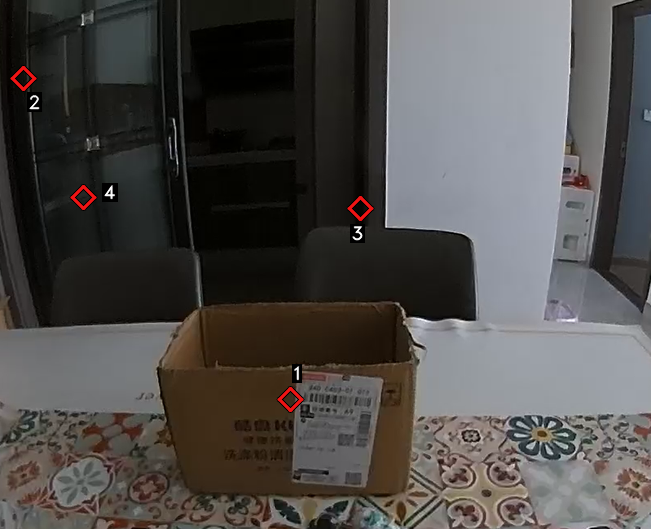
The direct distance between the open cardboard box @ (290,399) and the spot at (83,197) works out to 5.8 feet.
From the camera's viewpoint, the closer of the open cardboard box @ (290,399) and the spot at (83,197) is the open cardboard box @ (290,399).
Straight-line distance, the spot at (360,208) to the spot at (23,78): 4.8 feet.
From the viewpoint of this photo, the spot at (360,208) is 5.8 feet away.
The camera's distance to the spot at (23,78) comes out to 5.5 feet.
